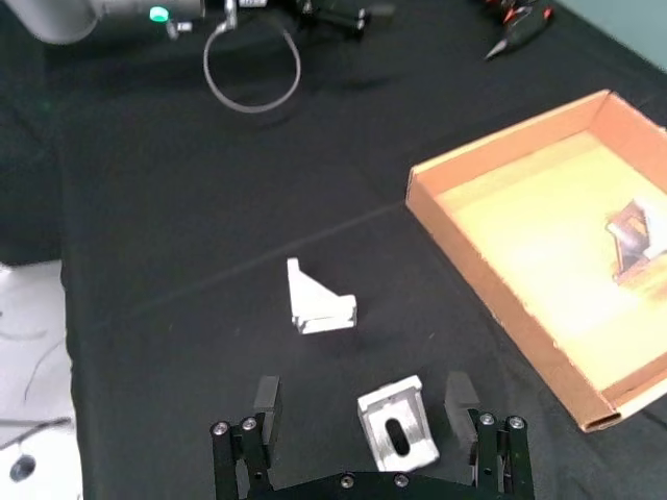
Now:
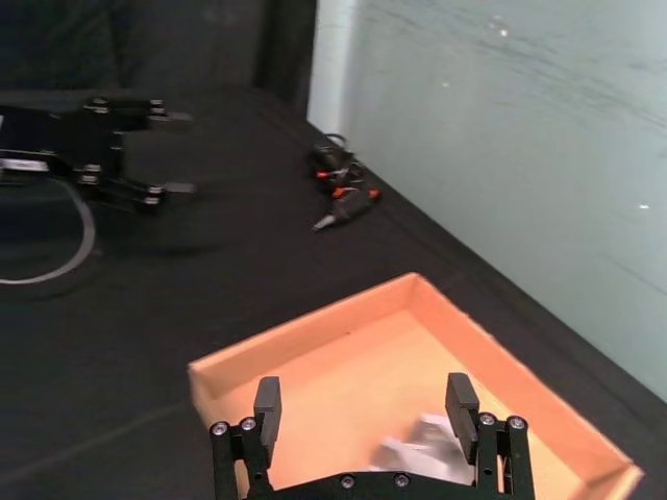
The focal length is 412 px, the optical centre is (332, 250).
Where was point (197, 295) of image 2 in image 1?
[387, 122]
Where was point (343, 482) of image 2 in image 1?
on the gripper
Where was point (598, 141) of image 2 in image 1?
out of view
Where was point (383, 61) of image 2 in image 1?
out of view
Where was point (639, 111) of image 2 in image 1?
out of view
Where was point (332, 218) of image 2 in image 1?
[504, 44]
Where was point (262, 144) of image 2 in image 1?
out of view
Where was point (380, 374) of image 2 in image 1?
[564, 186]
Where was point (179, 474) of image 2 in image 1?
[406, 251]
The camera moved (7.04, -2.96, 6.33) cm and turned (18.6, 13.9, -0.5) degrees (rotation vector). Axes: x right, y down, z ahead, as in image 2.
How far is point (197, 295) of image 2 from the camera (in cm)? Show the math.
In image 1: (387, 122)
Lens distortion: small
Without the rotation = (387, 122) rotated by (-18.6, -13.9, 0.5) degrees = (286, 260)
Parallax in x = 286 - 197 = 89 px
Pixels from centre = 286 - 332 = -46 px
Depth = (focal length × move right - pixels from centre × move ahead) / parallax = (412 × 7.04 - (-46) × 6.33) / 89 = (2900.48 - (-291.18)) / 89 = 3191.66 / 89 = 35.9 cm
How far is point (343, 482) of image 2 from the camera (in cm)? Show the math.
In image 1: it moves with the camera, so can't triangulate
Depth ≈ 10.3 cm
